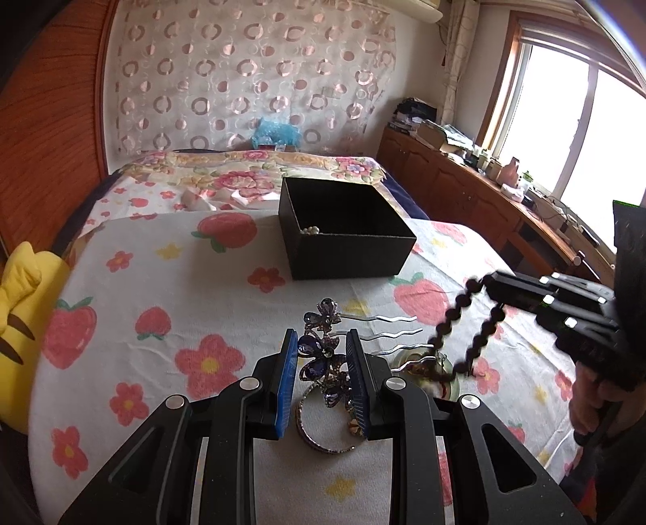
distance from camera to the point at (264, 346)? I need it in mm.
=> Estimated at 188 mm.
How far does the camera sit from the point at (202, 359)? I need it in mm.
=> Maybe 166 mm.
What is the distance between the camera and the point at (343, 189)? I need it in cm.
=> 32.0 cm or so.
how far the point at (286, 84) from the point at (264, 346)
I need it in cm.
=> Somewhere around 205.4 cm.
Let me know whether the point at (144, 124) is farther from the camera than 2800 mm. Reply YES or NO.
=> NO
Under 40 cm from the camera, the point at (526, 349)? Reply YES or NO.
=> YES
